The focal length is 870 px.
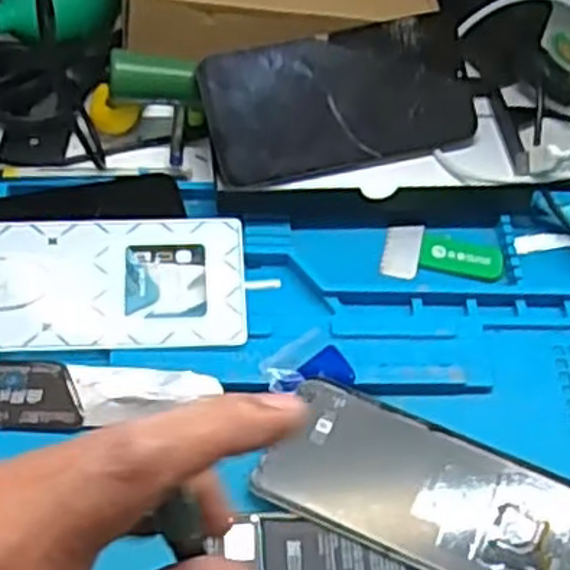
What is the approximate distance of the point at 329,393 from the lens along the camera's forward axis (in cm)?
41.7

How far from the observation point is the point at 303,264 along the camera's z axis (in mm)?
471

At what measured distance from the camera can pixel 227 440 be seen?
236 millimetres

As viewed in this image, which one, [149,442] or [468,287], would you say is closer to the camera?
[149,442]

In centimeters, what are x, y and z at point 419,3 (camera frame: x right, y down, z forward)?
(8.2, -16.9, 54.9)

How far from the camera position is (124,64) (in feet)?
1.588

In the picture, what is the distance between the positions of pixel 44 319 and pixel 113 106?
14.5 cm

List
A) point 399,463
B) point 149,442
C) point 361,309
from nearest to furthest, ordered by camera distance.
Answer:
point 149,442 < point 399,463 < point 361,309

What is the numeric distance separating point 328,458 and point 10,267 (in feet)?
0.619

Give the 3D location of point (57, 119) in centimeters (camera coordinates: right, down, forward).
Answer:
(-13.3, -9.6, 52.0)

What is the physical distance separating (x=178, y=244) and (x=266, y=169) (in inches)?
2.74

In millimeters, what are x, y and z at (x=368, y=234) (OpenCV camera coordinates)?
(47, -28, 497)

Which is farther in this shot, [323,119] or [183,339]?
[323,119]

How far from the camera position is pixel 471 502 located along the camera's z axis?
383 millimetres

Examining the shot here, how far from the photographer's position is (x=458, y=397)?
1.406 ft

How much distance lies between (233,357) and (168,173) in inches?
5.21

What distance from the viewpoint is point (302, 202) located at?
498 millimetres

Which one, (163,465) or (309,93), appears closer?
(163,465)

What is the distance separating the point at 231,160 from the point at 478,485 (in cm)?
21.9

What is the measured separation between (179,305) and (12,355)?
0.279 ft

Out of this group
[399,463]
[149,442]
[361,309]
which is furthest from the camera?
[361,309]

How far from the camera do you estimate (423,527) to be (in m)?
0.375

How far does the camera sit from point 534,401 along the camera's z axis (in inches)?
17.03
